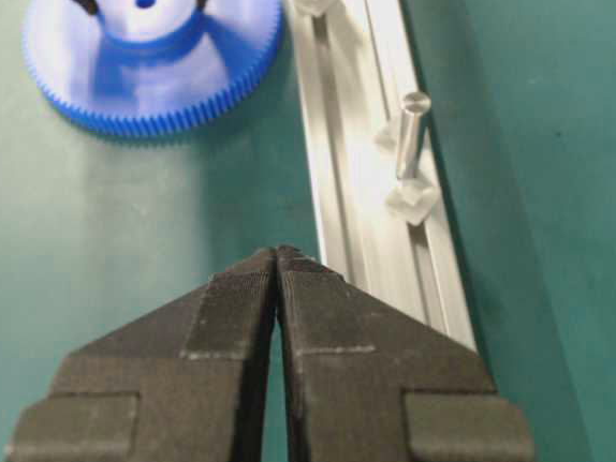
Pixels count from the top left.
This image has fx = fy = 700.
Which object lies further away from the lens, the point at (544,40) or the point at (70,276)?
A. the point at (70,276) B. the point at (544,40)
B
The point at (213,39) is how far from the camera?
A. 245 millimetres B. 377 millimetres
B
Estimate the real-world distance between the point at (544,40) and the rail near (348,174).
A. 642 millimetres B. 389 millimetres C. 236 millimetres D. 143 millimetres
D
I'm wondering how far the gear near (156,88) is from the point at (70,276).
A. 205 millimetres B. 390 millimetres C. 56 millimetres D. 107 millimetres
D
